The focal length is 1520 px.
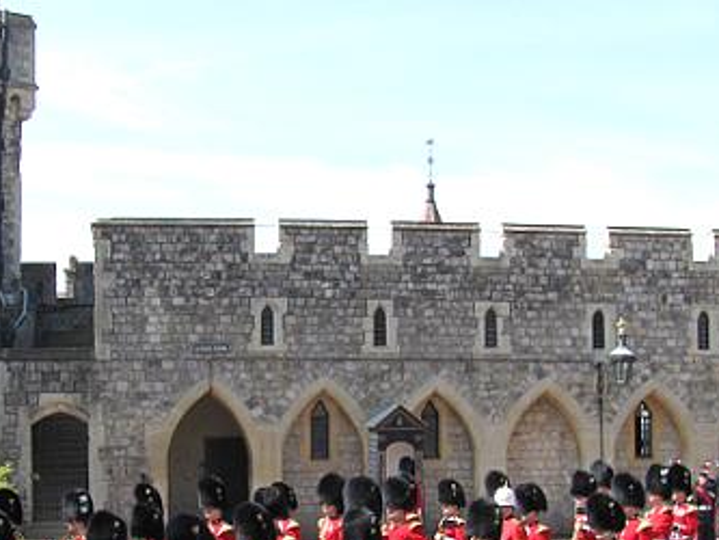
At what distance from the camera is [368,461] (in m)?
28.8

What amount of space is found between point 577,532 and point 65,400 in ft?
53.8

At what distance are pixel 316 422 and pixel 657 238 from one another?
7.66m

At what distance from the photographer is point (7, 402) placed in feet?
90.4

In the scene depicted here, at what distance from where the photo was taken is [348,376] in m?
28.8

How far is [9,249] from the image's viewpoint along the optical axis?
32946 mm

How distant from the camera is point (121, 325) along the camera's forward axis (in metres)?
28.1

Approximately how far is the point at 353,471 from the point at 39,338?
29.5 ft

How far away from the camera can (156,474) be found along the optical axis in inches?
1097

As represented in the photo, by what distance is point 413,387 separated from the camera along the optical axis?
2909 centimetres

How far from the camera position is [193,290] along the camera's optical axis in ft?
93.0

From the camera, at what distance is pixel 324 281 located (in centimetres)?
2895

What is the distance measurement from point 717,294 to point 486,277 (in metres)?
4.74

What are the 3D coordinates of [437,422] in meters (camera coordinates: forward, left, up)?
(29.52, -1.50, -2.96)

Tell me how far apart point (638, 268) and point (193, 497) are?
390 inches

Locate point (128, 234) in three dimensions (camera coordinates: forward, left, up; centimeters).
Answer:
(2810, 429, 66)

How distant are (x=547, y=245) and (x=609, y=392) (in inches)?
122

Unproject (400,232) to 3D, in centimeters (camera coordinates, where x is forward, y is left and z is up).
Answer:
(2936, -78, 72)
